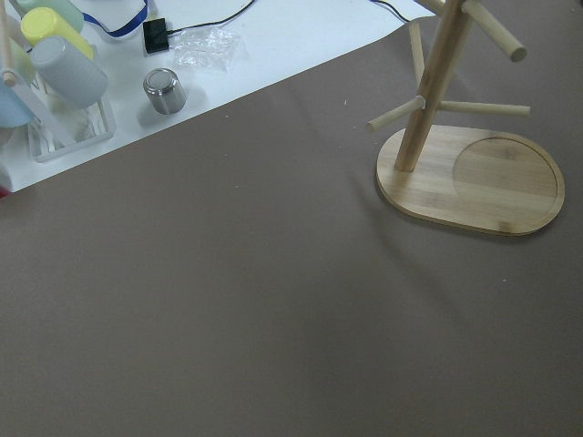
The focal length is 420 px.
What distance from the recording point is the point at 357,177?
53.0 cm

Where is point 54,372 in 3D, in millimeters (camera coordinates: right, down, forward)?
(-256, 165, 455)

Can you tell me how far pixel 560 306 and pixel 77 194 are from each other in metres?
0.585

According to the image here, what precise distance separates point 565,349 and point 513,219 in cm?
14.6

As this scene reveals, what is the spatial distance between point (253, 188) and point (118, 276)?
19.1cm

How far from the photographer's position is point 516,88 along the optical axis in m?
0.570

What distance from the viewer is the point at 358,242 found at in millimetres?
495

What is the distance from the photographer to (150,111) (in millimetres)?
716

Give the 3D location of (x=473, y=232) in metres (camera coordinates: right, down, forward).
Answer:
(0.211, 0.014, 0.491)

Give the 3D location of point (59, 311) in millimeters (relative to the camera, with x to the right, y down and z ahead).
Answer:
(-265, 105, 482)

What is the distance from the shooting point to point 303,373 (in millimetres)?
440

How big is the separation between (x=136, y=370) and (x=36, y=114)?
0.398m

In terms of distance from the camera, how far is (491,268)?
0.474 metres

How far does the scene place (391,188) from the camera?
51.1 cm

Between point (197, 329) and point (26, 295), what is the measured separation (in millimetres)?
209

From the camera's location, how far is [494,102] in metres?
0.563

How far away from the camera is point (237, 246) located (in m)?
0.502

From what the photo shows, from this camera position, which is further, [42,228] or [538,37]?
[538,37]

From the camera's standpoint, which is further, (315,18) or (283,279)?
(315,18)

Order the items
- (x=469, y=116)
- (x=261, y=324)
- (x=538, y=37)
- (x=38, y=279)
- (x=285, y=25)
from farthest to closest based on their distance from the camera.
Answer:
(x=285, y=25), (x=538, y=37), (x=469, y=116), (x=38, y=279), (x=261, y=324)

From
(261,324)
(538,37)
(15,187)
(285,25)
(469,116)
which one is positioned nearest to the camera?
(261,324)

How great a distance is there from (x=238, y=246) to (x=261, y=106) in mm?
206

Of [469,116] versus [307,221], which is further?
[469,116]
